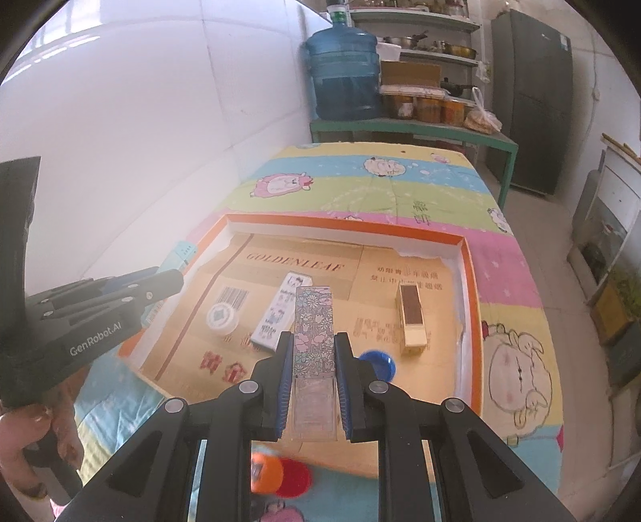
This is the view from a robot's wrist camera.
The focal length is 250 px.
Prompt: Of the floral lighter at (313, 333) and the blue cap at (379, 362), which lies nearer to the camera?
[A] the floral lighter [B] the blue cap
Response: A

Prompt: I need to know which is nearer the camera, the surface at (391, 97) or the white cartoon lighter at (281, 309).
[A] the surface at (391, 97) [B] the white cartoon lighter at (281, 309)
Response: B

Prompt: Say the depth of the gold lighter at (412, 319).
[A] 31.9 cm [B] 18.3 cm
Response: B

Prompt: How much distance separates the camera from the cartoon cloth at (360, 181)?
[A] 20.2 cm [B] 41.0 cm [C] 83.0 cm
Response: B

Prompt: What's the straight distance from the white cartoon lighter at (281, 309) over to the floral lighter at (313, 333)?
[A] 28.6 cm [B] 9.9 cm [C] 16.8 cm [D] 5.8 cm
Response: B

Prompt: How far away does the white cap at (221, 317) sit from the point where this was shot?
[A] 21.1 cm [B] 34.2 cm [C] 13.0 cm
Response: A

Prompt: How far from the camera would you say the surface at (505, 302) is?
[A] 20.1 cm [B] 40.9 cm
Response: A

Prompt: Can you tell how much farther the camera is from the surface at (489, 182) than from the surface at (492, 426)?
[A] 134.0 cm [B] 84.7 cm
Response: A

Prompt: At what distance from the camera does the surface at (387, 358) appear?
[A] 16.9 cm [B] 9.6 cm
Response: A

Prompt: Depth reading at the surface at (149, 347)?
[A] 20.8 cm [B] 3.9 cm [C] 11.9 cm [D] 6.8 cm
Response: A

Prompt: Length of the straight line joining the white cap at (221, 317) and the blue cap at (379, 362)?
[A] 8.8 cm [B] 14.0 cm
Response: B

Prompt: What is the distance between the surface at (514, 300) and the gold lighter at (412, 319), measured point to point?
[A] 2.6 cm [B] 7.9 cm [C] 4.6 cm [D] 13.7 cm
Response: D

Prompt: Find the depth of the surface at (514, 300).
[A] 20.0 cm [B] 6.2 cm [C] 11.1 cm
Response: A

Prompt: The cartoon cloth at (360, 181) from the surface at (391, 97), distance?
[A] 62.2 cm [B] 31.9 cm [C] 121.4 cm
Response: A

